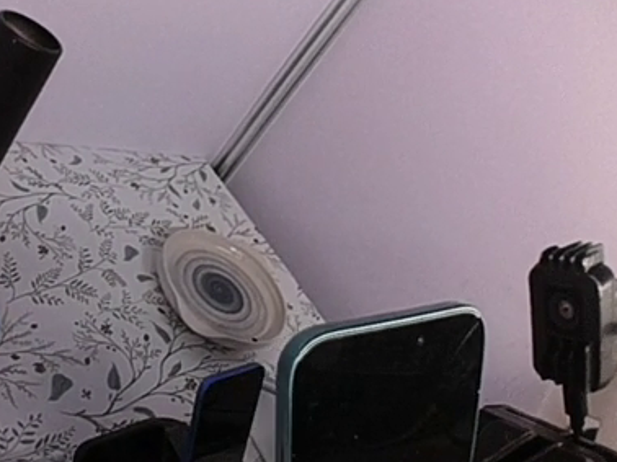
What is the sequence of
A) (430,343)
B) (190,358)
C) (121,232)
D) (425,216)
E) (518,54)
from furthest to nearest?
(425,216), (518,54), (121,232), (190,358), (430,343)

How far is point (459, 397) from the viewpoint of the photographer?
16.5 centimetres

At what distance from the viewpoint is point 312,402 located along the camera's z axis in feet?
0.459

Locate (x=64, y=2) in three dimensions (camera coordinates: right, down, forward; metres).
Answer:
(-0.266, -0.259, 0.544)

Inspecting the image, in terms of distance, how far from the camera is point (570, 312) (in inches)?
7.68

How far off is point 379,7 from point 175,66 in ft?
1.087

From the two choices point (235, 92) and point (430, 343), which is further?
point (235, 92)

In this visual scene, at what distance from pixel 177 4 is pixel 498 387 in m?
0.667

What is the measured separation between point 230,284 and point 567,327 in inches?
22.01

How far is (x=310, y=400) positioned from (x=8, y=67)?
1.335 feet

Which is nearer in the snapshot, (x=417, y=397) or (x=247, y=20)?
(x=417, y=397)

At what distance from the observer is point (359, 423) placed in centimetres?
14.8

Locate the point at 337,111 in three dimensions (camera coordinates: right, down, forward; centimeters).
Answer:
(4.7, -18.7, 86.8)

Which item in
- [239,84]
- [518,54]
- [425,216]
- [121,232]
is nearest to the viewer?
[121,232]

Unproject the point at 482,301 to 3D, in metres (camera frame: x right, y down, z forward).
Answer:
(0.243, 0.096, 0.748)

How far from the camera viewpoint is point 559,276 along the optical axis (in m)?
0.197

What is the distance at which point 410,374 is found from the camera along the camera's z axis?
0.506 feet

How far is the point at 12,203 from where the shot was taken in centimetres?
56.7

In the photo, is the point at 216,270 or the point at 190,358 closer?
the point at 190,358

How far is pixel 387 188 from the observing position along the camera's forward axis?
82.5 centimetres

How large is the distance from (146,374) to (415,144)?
0.497m

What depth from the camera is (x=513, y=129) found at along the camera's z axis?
2.362ft

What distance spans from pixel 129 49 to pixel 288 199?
37.1cm
